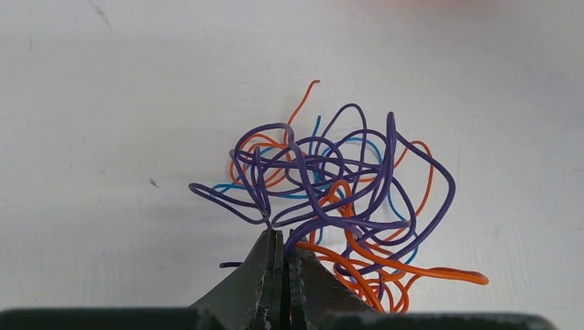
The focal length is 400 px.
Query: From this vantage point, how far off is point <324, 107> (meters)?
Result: 0.275 meters
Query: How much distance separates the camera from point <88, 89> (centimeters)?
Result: 25.5 centimeters
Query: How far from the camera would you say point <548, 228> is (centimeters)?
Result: 27.8 centimeters
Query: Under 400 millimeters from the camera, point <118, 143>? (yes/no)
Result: yes
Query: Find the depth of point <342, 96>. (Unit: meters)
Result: 0.279 meters
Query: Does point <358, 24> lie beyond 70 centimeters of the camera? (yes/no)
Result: no
